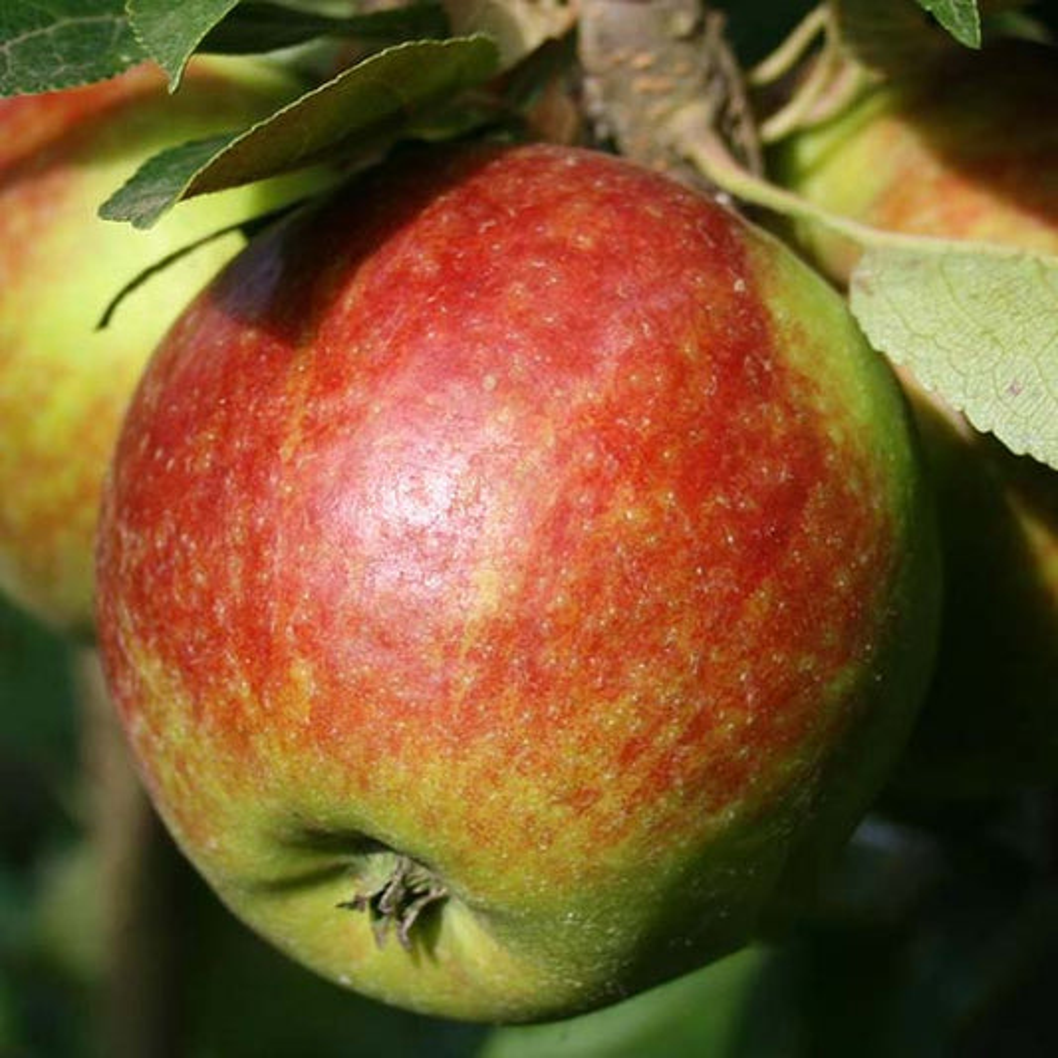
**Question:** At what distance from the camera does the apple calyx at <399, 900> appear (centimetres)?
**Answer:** approximately 28.3 cm

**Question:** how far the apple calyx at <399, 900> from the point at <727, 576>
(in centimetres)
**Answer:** approximately 4.4 cm

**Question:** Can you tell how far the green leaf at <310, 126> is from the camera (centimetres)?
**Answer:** approximately 27.7 cm

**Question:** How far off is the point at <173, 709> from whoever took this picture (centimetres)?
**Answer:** approximately 27.8 cm

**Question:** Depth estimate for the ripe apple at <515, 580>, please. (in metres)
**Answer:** approximately 0.261 m

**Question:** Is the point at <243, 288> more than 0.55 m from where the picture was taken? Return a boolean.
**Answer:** false

